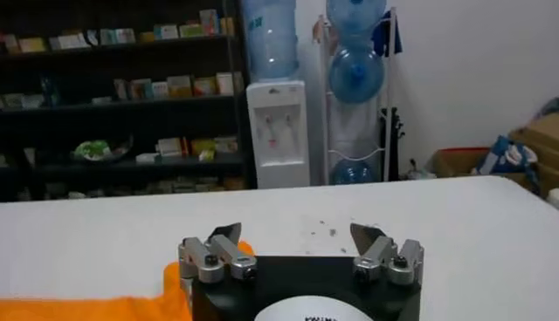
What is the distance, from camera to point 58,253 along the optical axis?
43.8 centimetres

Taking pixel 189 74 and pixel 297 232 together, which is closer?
pixel 297 232

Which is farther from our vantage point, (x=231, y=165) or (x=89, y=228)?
(x=231, y=165)

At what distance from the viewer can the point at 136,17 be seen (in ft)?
5.458

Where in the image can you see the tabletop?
(455, 218)

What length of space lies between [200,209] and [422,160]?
1697 millimetres

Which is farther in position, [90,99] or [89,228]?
[90,99]

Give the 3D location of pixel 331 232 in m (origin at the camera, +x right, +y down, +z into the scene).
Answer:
(0.072, 0.102, 0.428)

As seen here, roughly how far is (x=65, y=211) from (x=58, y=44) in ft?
5.297

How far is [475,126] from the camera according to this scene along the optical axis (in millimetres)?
1757

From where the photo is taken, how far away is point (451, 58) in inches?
64.19

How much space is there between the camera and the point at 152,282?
1.196 feet

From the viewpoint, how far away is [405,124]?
1.782 m

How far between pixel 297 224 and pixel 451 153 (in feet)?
5.516

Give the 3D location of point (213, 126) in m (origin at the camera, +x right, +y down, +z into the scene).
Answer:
(-0.453, -0.241, 1.895)

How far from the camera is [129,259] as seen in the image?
40.9 cm

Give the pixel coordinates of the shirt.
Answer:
(87, 309)

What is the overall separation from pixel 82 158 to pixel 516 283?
6.905 feet

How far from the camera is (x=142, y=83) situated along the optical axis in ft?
5.808
